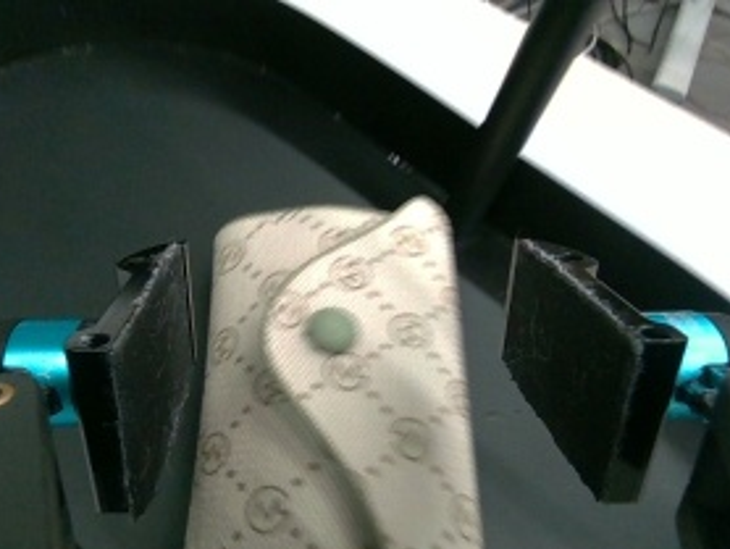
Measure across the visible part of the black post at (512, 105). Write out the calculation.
True size ≈ 1.1 cm
Edges: (495, 97), (538, 118)
Apparent size = √((538 - 495)² + (118 - 97)²) = 48 px
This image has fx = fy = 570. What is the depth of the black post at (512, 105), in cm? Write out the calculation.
Depth = focal length · true size / apparent size = 570 · 1.1 / 48 = 13.1 cm
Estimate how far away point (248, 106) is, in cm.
18.7
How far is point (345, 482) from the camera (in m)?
0.101
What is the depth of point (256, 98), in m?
0.189
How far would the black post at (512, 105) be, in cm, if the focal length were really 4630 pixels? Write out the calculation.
Depth = focal length · true size / apparent size = 4630 · 1.1 / 48 = 106.1 cm
